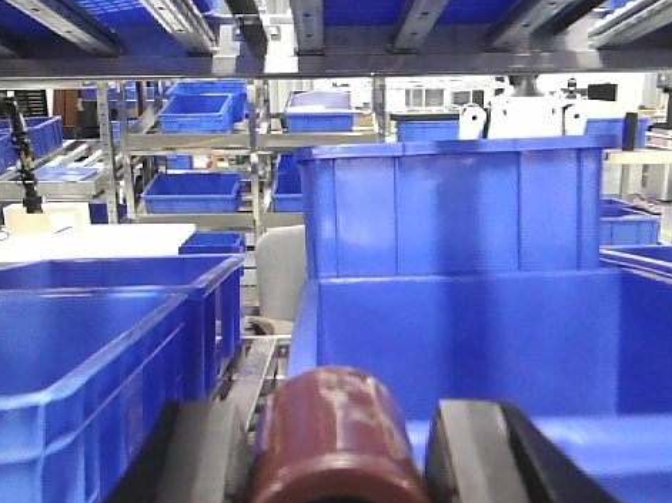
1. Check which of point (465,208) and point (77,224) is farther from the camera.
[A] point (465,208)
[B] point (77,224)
[B]
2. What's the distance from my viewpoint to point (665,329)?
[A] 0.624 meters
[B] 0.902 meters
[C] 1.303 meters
[A]
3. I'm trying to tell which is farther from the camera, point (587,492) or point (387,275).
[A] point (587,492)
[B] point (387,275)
[B]
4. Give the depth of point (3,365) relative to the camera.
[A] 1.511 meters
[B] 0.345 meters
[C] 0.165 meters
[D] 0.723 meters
[D]
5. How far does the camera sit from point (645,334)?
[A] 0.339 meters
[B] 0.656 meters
[B]
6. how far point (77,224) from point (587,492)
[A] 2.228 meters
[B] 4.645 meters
[A]
